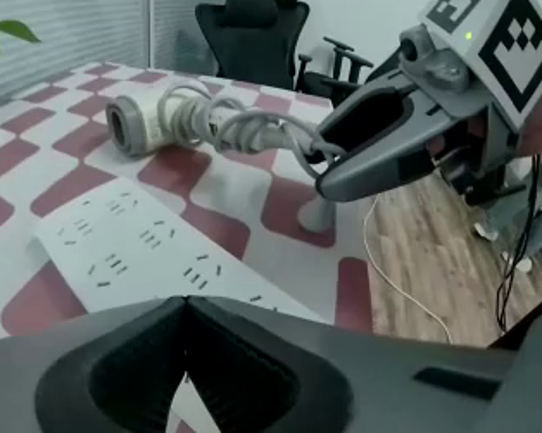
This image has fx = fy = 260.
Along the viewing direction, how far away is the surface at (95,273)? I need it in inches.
The depth is 5.4in.

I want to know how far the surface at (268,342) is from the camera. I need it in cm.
Estimated at 7.8cm.

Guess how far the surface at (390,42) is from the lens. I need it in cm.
Somewhere near 175.6cm.

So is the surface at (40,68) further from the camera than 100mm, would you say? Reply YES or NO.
YES

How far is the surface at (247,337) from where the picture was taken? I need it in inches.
The depth is 3.2in.

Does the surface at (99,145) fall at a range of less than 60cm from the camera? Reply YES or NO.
YES

